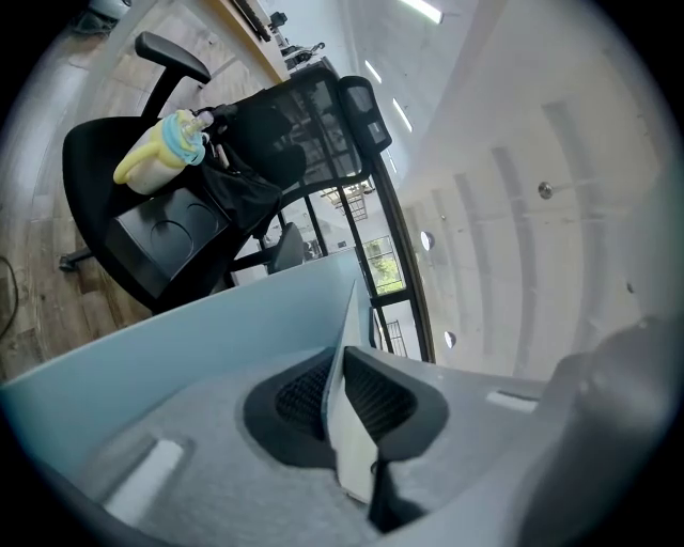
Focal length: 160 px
How far away does the spot at (416,279) sit from the point where this was shot? Reply in plain English.
Answer:
I'd estimate 0.73 m.
distance camera the spot at (251,215)
Reply in plain English.
Answer:
About 0.41 m.
distance from the spot at (416,279) to the spot at (482,309)? Reply in plain English.
Answer:
I get 4.81 m.
Is the spot at (465,263) in excess of 9 m from the lens?
Answer:
no
